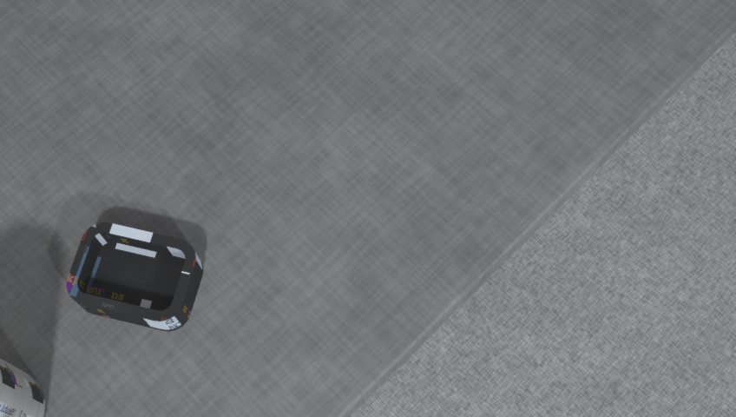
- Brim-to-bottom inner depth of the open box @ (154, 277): 2.0cm
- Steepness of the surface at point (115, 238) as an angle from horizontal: 89 degrees
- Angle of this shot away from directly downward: 21 degrees
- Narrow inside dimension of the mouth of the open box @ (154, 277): 4.3cm
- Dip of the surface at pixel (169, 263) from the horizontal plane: 0 degrees
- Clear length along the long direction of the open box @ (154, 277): 6.4cm
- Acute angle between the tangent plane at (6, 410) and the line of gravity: 0 degrees
